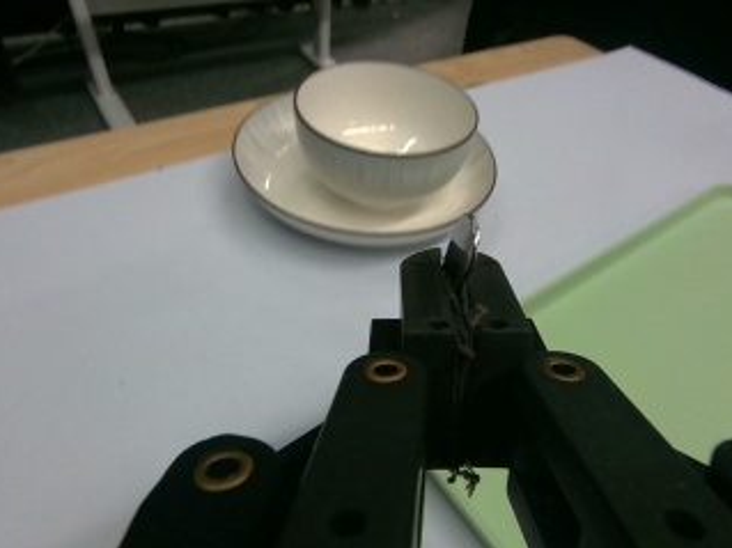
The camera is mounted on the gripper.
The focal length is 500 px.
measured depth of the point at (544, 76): 53 cm
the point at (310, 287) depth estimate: 30 cm
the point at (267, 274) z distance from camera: 30 cm
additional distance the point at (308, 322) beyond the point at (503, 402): 20 cm
